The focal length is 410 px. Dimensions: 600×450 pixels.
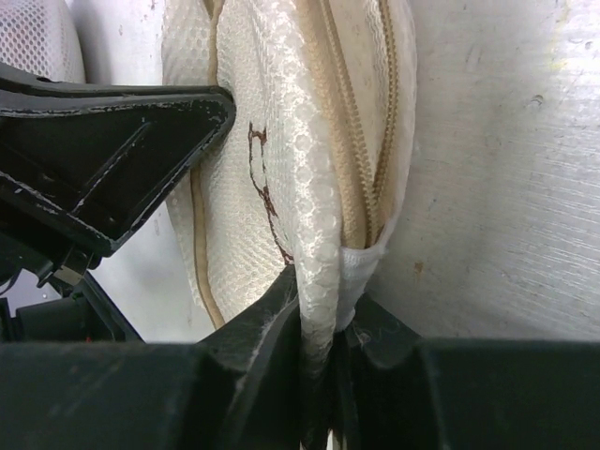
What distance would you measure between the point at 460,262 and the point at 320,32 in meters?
0.072

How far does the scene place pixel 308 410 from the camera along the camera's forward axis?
0.100 m

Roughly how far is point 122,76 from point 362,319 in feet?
0.955

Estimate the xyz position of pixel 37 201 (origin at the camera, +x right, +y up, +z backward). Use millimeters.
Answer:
(-102, 9, -164)

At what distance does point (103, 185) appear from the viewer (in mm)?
176

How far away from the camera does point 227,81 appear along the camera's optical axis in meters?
0.182

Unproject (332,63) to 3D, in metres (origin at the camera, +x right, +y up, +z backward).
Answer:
(0.007, 0.036, -0.090)

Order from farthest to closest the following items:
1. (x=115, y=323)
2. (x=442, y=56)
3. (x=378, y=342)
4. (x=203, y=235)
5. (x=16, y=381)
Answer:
(x=115, y=323), (x=203, y=235), (x=442, y=56), (x=378, y=342), (x=16, y=381)

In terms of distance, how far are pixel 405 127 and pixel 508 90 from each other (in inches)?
1.06

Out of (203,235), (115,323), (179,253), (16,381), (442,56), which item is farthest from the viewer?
(115,323)

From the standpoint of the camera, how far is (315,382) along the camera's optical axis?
98mm

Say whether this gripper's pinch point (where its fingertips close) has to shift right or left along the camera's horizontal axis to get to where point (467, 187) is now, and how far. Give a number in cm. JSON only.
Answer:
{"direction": "right", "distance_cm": 4.0}

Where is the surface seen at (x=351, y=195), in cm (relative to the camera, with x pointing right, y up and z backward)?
(1.2, 0.7, -9.1)

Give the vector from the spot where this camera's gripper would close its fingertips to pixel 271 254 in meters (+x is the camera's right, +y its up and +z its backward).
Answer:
(-0.018, 0.006, -0.017)

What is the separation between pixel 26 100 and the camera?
0.158m

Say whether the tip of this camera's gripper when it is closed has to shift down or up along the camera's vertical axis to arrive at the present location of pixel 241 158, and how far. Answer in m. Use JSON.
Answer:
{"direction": "up", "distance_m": 0.047}

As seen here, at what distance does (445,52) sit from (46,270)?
169mm

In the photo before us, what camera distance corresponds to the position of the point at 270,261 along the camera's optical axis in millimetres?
167

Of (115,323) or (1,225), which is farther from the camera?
(115,323)

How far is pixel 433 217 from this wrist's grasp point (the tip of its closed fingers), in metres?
0.049

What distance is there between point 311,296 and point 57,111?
0.129 meters

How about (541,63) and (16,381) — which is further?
(541,63)

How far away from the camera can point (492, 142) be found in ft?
0.338

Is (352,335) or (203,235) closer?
(352,335)

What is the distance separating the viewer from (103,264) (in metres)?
0.413

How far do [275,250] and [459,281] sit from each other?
7.5 centimetres

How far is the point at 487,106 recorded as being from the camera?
10.3cm
